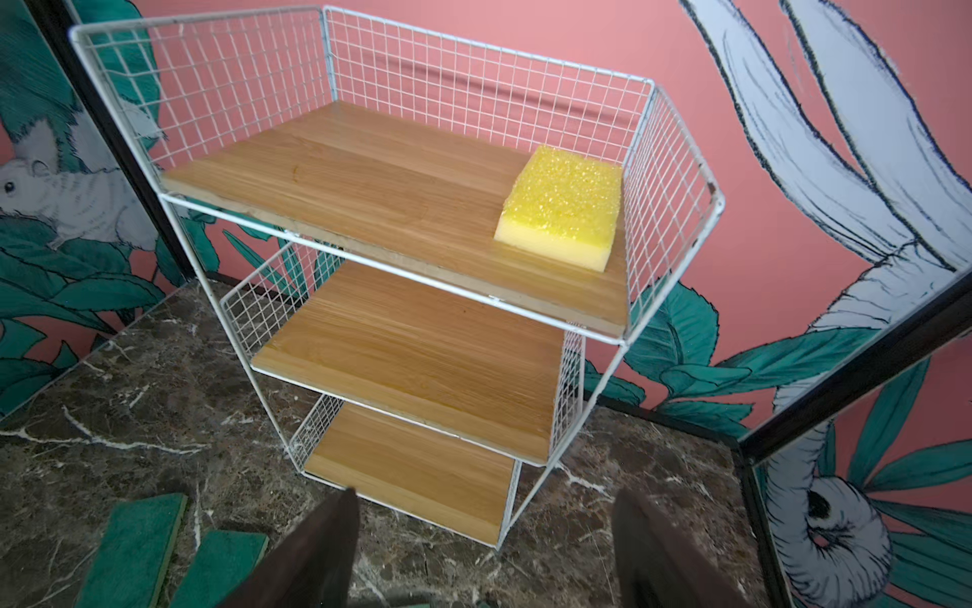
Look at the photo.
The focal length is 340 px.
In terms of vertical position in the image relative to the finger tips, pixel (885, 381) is further up.
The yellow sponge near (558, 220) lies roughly 15.2 cm from the fingertips.
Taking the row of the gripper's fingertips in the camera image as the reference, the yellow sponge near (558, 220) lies above it.
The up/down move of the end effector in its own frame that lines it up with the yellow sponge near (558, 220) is 4.4 cm up.
